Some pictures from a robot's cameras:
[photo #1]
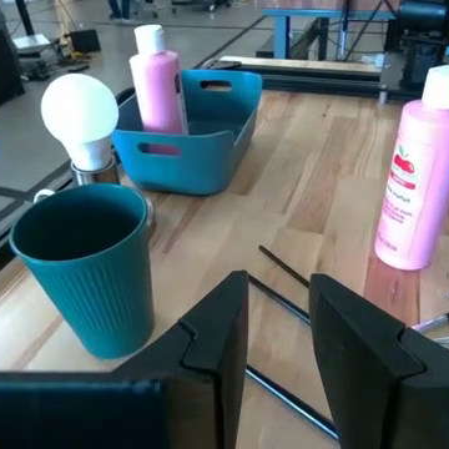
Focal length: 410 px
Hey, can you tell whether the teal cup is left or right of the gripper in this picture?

left

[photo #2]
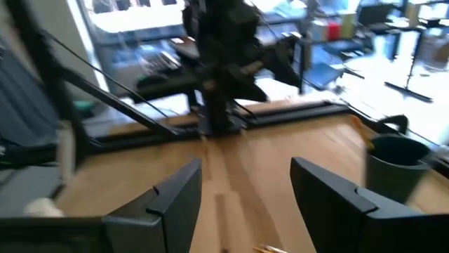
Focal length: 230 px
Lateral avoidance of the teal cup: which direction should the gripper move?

left

